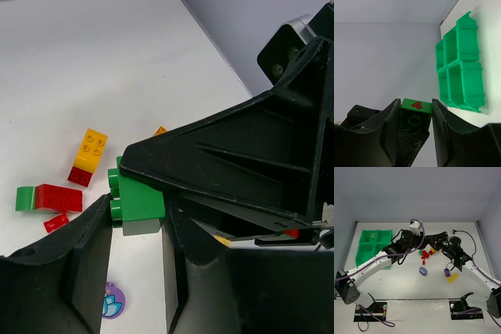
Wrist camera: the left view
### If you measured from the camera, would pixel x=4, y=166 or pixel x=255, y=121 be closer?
pixel x=255, y=121

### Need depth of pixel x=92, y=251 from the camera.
0.099 metres

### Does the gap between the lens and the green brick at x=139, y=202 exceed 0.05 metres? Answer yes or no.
yes

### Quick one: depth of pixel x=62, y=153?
0.408 metres

